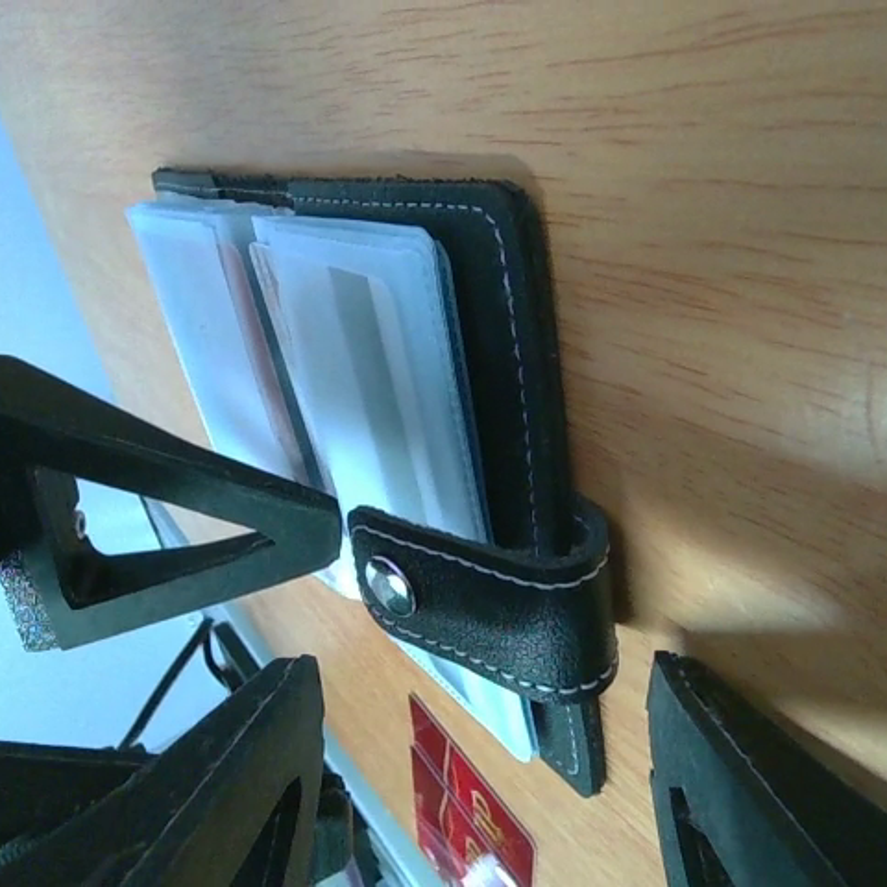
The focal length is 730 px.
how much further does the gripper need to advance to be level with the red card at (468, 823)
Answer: 66 mm.
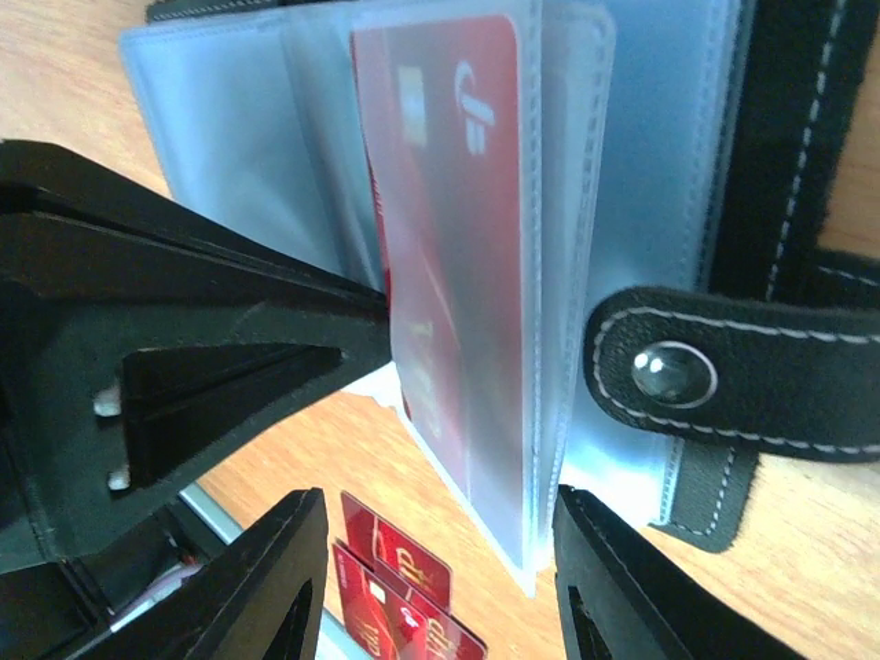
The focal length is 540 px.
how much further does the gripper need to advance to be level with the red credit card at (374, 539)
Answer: 81 mm.
